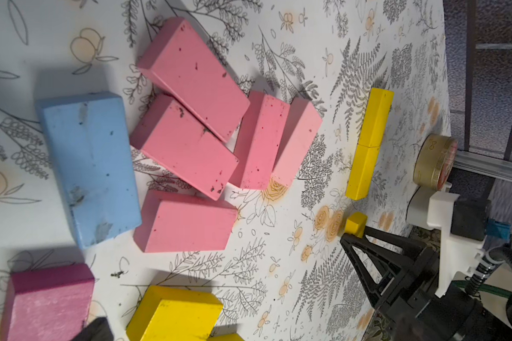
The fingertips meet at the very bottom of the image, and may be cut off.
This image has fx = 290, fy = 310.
The end effector points straight at the small yellow block at (380, 98) after shifting fourteen centimetres to the right and one centimetre up.
The z-distance from the camera to the small yellow block at (380, 98) is thirty-one centimetres.
